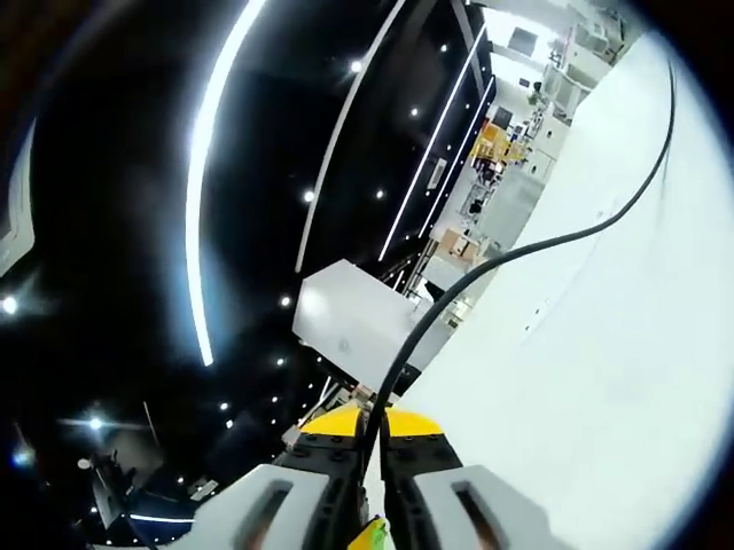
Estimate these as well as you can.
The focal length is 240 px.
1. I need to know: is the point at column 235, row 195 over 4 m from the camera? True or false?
false
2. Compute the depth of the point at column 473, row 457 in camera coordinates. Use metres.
I'd estimate 0.25 m.
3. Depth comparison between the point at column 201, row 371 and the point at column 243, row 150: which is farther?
Farther: the point at column 201, row 371
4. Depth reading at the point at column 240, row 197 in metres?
Close to 2.06 m.
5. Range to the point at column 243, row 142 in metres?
It's about 1.69 m away.
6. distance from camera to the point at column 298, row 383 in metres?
It's about 4.32 m away.
